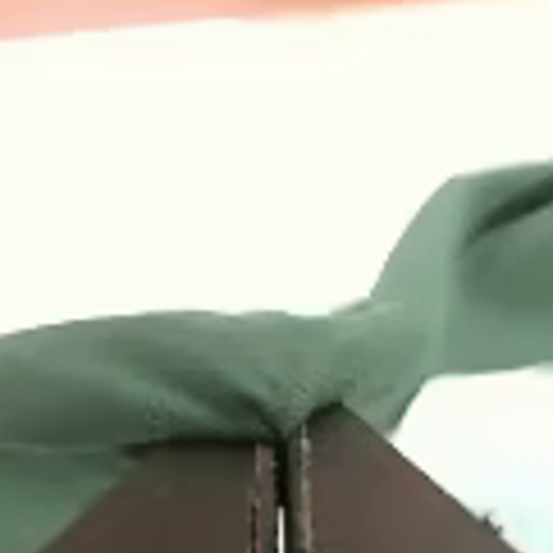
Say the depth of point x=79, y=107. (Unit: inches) That's 30.4 inches.
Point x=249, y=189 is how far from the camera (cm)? Close to 80.0 centimetres.
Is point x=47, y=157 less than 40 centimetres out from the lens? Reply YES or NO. NO.
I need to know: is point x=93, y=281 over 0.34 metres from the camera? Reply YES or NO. YES.
